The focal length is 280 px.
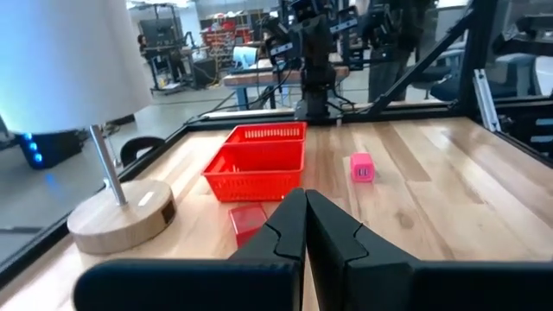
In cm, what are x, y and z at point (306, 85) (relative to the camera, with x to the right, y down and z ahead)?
(7.1, -18.1, 70.4)

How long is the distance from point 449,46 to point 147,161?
0.744m

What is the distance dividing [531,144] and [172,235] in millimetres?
848

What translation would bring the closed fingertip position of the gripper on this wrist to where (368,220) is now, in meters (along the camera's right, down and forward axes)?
(0.112, 0.065, 0.266)

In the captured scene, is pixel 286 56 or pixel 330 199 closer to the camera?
pixel 330 199

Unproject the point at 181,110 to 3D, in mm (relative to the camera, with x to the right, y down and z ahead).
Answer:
(-1459, -721, 4206)

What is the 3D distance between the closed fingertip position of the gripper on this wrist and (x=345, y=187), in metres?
0.360

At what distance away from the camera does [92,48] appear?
28.0 cm

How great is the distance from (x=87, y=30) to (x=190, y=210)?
0.275m

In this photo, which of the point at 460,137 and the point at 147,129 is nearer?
the point at 460,137

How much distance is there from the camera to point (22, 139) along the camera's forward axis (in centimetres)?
286.3

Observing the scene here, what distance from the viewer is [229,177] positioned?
0.420 meters

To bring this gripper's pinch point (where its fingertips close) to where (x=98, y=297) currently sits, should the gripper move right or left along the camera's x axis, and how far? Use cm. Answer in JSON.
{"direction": "left", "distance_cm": 3.3}

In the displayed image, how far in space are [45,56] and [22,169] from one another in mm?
3818

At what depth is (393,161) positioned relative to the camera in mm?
514

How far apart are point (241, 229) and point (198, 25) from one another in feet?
14.953

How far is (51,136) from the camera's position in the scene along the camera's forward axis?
2975mm

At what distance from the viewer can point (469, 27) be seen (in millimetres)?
622

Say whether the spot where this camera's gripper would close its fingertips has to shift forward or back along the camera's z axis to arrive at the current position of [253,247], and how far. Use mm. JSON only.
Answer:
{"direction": "back", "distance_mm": 46}

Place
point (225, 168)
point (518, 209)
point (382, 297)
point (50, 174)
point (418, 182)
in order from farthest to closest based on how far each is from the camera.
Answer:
point (50, 174) > point (225, 168) > point (418, 182) > point (518, 209) > point (382, 297)

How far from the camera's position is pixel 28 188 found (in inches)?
103.60

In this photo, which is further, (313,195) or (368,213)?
(368,213)

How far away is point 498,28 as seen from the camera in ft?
2.059

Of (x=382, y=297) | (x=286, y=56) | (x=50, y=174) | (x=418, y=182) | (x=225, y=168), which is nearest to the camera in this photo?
(x=382, y=297)

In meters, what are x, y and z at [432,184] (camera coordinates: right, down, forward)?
(0.241, 0.041, 0.433)

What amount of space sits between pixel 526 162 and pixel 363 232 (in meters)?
0.552

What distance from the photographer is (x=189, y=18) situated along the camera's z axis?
165.45 inches
